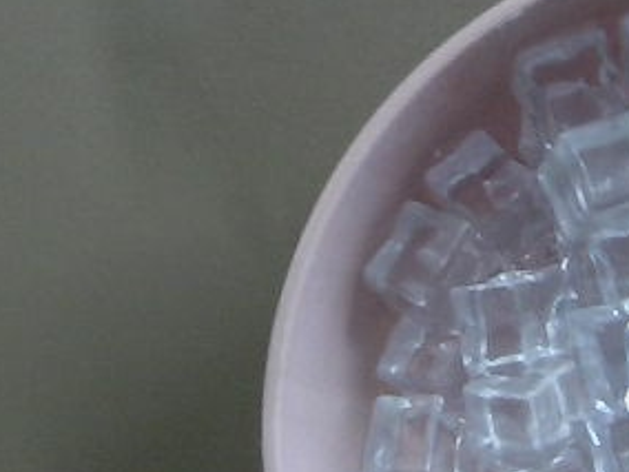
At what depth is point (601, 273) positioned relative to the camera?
0.23 meters

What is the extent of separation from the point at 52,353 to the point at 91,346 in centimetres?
1.2

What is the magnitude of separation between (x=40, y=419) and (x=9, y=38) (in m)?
0.12

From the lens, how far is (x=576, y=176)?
22.2 cm

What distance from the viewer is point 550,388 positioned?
0.25 m

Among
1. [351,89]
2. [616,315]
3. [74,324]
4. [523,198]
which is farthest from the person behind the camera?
[74,324]

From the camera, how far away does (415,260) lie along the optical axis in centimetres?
25.4

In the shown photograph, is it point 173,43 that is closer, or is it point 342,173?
point 342,173

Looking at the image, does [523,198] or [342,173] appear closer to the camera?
[342,173]

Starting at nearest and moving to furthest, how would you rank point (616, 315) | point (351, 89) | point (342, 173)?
point (342, 173) < point (616, 315) < point (351, 89)

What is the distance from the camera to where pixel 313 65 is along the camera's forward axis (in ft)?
0.99

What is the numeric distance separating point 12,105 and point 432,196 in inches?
5.40

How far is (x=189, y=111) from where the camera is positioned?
1.012 ft

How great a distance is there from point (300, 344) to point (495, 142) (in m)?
0.08

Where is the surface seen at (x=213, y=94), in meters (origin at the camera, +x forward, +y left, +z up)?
(0.307, 0.030, 0.042)

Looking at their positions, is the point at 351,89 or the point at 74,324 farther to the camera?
the point at 74,324

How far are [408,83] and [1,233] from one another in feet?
0.55

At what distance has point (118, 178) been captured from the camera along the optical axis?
0.31 m

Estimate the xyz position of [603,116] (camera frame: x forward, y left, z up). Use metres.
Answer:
(0.229, -0.066, 0.027)

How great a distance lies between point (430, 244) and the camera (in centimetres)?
25.4

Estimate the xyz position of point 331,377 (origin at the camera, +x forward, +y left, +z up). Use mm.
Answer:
(246, -4, -33)

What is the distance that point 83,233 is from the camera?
318mm

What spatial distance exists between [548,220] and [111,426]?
0.15 meters
